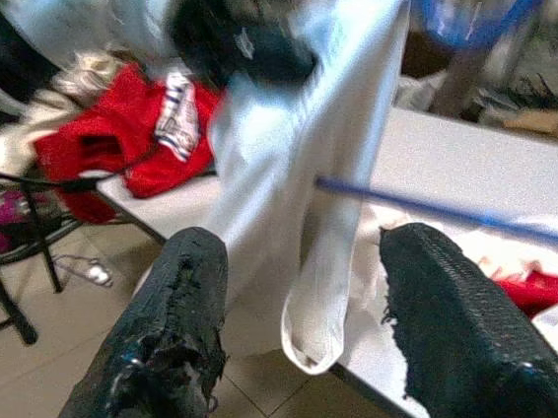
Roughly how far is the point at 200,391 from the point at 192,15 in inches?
8.85

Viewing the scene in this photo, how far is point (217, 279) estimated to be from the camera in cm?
8.5

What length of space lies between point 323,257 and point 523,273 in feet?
0.812

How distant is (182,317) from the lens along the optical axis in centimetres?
6.6

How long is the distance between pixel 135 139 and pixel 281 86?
0.462 m

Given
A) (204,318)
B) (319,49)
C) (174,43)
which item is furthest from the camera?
(174,43)

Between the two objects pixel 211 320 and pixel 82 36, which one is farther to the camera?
pixel 82 36

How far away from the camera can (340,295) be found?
0.282 m

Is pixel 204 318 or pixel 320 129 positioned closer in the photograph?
pixel 204 318

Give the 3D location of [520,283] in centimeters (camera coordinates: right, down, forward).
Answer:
(20.2, 6.2, 32.6)

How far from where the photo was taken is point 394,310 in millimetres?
91

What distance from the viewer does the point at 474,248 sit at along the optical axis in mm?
411

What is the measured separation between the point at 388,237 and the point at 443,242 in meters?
0.019

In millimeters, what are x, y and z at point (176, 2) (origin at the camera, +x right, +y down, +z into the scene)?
(-60, -122, 232)

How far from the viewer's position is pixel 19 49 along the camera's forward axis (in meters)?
0.276

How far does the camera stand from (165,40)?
9.85 inches

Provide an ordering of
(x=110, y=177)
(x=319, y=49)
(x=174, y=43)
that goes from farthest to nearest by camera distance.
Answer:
(x=110, y=177), (x=174, y=43), (x=319, y=49)

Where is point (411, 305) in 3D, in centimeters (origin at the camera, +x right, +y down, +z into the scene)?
(2.8, 2.0, 8.2)

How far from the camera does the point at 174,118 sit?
63.1cm

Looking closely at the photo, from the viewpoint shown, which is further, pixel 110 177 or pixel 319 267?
pixel 110 177

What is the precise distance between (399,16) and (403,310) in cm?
14.6

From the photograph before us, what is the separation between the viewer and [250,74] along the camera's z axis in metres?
0.219

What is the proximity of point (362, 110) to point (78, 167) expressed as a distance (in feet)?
1.856
